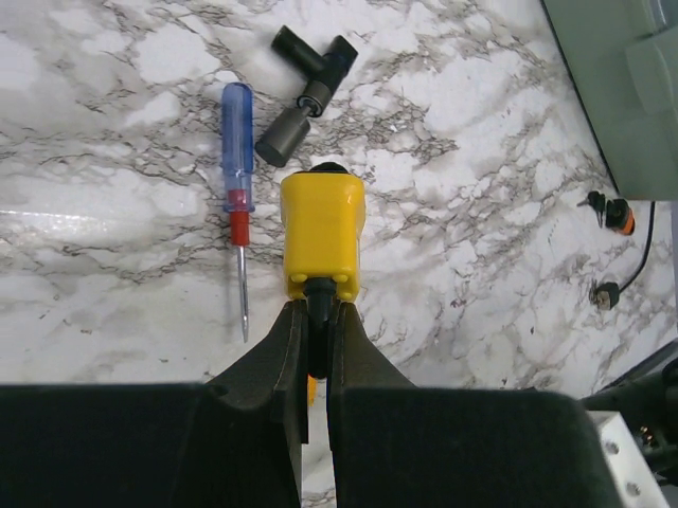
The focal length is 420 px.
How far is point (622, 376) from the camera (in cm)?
66.9
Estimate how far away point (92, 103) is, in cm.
27.0
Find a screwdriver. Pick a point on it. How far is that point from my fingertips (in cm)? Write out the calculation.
Where the fingertips would meet: at (323, 311), depth ≈ 14.9 cm
Screwdriver: at (236, 97), depth ≈ 30.3 cm
Ahead = object depth - fingertip depth = 30.3 - 14.9 = 15.4 cm
Right of the fingertips ≈ -7.1 cm
Down from the fingertips ≈ -13.7 cm
Total distance = sqrt(ahead^2 + right^2 + down^2) = sqrt(15.4^2 + (-7.1)^2 + (-13.7)^2) = 21.8 cm
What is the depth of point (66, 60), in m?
0.262
